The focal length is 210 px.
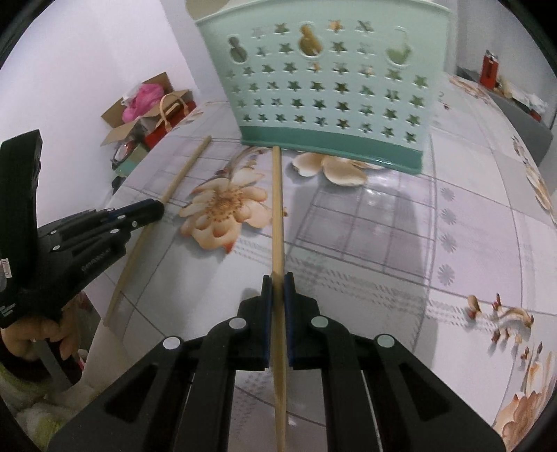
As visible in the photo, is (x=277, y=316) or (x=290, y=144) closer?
(x=277, y=316)

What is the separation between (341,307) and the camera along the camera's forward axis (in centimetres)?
11.5

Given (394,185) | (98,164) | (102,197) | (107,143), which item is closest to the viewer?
(394,185)

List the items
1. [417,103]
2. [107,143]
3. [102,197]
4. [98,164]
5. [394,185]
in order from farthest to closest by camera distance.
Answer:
[102,197], [98,164], [107,143], [394,185], [417,103]

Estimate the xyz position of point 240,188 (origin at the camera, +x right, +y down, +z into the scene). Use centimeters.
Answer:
(-3.1, -3.5, 18.1)

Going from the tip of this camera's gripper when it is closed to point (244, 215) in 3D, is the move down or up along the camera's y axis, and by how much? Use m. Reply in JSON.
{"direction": "up", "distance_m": 0.047}

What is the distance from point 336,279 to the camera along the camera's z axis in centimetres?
12.5

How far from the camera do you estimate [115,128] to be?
3.131 feet

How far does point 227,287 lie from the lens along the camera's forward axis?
137 millimetres

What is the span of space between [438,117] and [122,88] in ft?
5.371

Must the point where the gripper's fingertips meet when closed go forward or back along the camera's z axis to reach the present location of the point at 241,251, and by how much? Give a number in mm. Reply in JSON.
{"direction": "forward", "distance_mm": 20}

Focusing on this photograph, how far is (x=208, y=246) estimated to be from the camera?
0.156 m

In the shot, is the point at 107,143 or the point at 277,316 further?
the point at 107,143

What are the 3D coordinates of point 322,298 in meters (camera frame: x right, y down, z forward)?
(0.028, 0.041, 0.121)

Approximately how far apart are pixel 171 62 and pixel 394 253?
1.290m

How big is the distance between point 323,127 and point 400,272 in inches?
4.98

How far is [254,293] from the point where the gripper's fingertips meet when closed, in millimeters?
16

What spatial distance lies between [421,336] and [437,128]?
9.04 inches

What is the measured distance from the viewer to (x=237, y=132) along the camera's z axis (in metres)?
0.233

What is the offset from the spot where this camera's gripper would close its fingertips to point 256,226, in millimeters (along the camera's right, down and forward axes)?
(-16, -39, 28)

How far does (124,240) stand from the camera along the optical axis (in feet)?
0.391

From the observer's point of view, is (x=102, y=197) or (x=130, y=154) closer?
(x=130, y=154)

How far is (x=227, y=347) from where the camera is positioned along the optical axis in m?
0.061

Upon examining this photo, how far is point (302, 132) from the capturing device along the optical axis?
17.5 cm

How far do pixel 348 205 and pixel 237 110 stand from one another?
136mm

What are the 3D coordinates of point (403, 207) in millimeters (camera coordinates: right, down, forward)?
(95, -17, 140)

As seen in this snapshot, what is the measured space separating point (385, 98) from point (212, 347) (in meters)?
0.171
